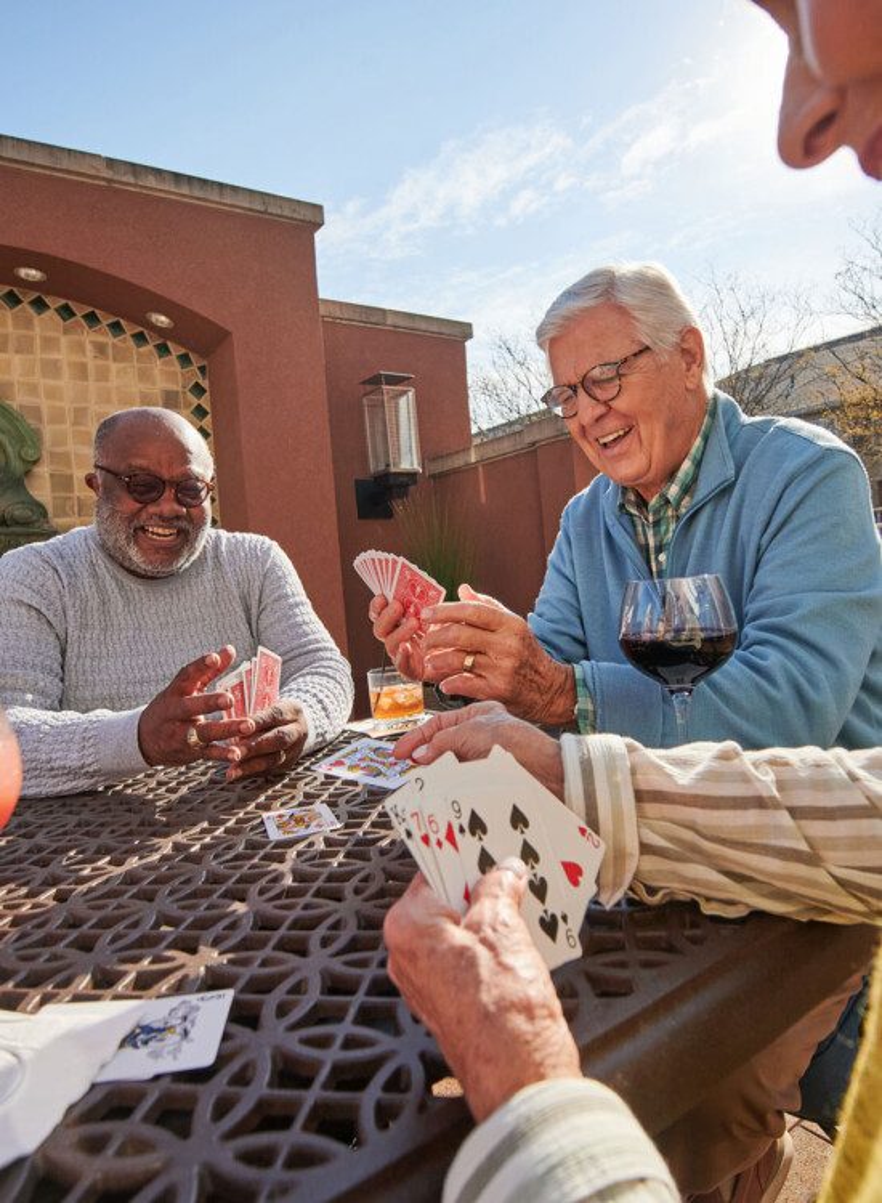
Measured across, the wall-mounted lantern comes to 185 mm.
The real width of the wine glass at (x=677, y=634) is roughly 86 mm.
Lengthwise, the eyeglasses at (x=159, y=485) comes in at around 149 mm.
The z-distance from the camera to the wall-mounted lantern is 3591 mm.
Looking through the camera, the shirt cuff at (x=603, y=806) is about 567 mm away.
distance from the wine glass at (x=677, y=634) to the shirt cuff at (x=603, y=806) is roughly 207 mm
